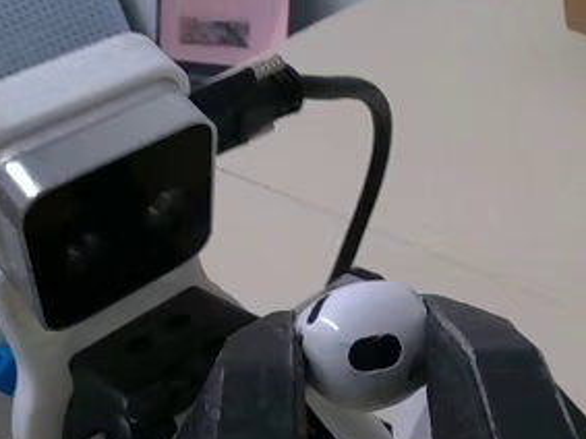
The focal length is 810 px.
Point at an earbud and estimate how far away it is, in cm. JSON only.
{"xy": [361, 332], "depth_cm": 9.4}
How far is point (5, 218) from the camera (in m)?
0.149
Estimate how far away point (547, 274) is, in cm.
39.3
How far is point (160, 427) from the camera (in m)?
0.168
